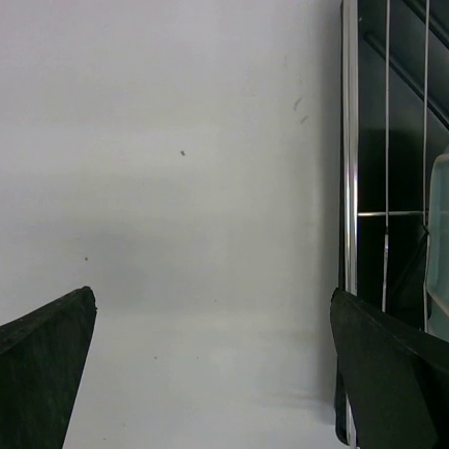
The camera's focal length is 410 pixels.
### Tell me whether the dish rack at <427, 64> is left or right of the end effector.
Right.

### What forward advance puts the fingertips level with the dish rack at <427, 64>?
26.2 centimetres.

